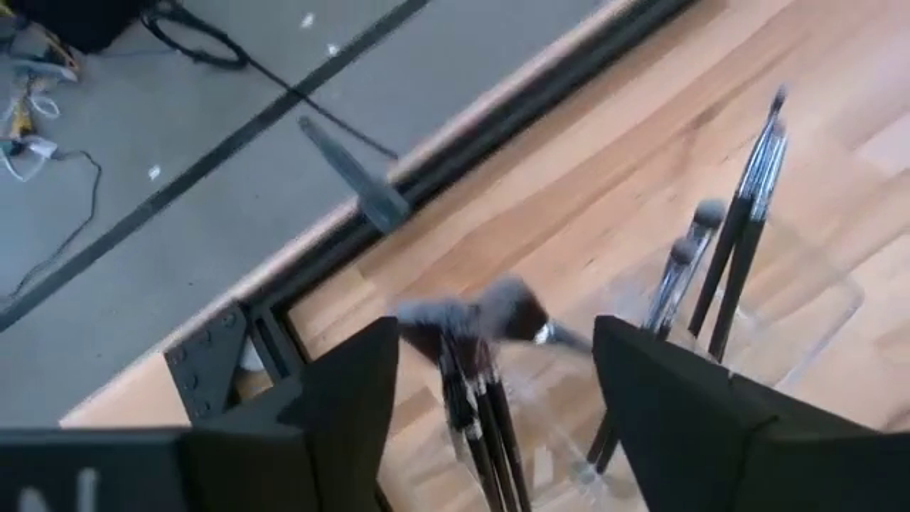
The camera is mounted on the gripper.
distance from fingertips to the black frame rail near (253, 320) - 23.1 cm
the black brush near (516, 319) side-to-side offset from the gripper axis - 1.0 cm to the right
the thin makeup brush near (741, 205) vertical displacement from end effector boresight, wrist camera - 1.5 cm up
the thin makeup brush near (741, 205) left or right of hand - Right
